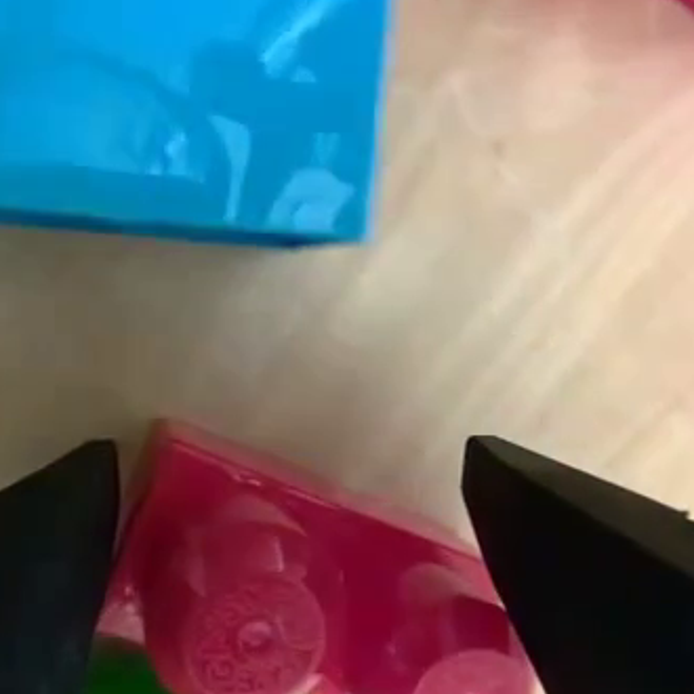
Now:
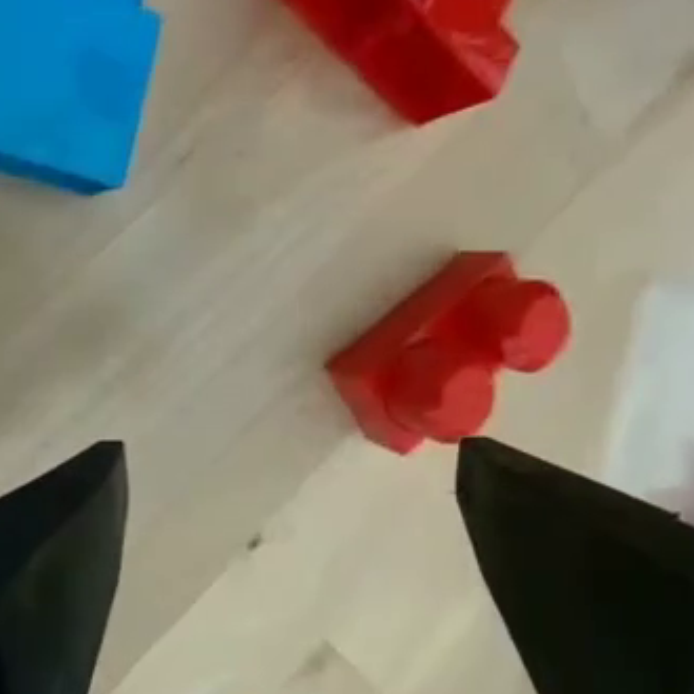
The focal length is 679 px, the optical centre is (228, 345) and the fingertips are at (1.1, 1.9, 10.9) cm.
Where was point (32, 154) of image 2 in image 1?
[210, 219]
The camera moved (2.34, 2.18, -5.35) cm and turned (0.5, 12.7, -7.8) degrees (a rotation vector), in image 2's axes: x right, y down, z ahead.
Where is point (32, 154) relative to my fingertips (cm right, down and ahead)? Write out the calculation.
In image 1: (210, 219)
Lens distortion: small
With the camera's turn undone = (210, 219) rotated by (-0.5, -12.7, 7.8) degrees = (74, 210)
Shift in y = 210 - 154 = 56 px
Pixels from centre = 210 - 345 = -135 px
Depth = (focal length * move down - pixels from centre * move ahead) / shift = (679 * 2.18 - (-135) * (-5.35)) / 56 = (1480.22 - 722.25) / 56 = 757.97 / 56 = 13.5 cm
Right of the camera = (x - centre x) * depth / focal length = (32 - 228) * 13.5 / 679 = -3.9 cm
Down from the camera = (y - centre y) * depth / focal length = (154 - 345) * 13.5 / 679 = -3.8 cm
Offset = (right, down, depth) - fingertips = (-3.9, -3.8, 13.5) - (1.1, 1.9, 10.9) = (-5.0, -5.7, 2.6) cm
Between the fingers? no
